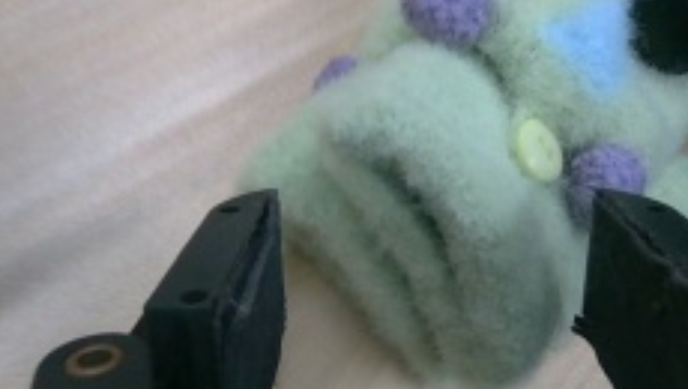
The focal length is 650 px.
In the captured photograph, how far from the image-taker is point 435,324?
0.119m

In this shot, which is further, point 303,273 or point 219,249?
point 303,273

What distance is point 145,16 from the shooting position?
0.447 feet

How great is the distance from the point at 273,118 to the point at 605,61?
0.067 meters

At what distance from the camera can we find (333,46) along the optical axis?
0.500ft

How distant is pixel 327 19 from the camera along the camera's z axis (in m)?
0.155

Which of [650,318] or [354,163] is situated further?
[354,163]

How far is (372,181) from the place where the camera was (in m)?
0.107

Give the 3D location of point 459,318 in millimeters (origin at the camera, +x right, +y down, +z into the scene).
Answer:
(21, 22, 115)

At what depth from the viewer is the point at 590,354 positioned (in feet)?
0.482

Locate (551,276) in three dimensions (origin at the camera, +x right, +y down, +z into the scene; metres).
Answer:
(0.037, 0.015, 0.115)

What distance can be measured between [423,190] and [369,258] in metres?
0.021

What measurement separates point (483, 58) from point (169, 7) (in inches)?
2.68

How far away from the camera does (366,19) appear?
0.160m

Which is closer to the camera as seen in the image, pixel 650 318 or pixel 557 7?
pixel 650 318

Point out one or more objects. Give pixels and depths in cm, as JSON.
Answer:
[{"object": "toy", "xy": [486, 175], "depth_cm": 10.7}]

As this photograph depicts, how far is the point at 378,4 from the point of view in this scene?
6.43 inches

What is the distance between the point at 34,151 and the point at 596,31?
4.12 inches
